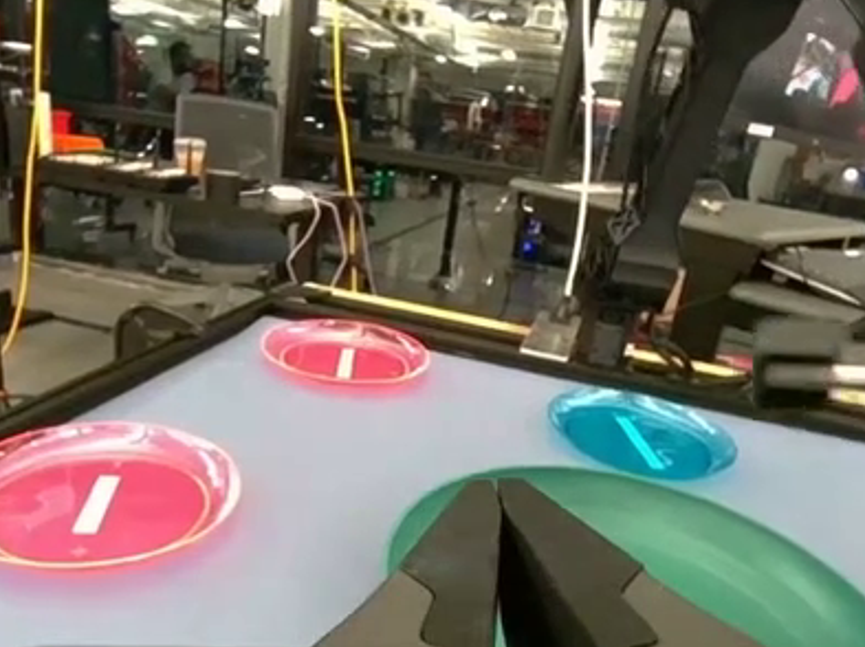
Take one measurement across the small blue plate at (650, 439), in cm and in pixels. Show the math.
Real size ≈ 15.0 cm
Edges: (548, 412), (734, 458)
Apparent size = √((734 - 548)² + (458 - 412)²) = 192 px
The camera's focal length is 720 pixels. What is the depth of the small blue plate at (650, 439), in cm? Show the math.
Depth = focal length · real size / apparent size = 720 · 15.0 / 192 = 56.2 cm
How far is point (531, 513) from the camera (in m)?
0.091
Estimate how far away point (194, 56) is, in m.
3.455
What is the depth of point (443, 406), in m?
0.606
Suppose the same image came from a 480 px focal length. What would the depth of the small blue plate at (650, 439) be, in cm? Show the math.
Depth = focal length · real size / apparent size = 480 · 15.0 / 192 = 37.5 cm
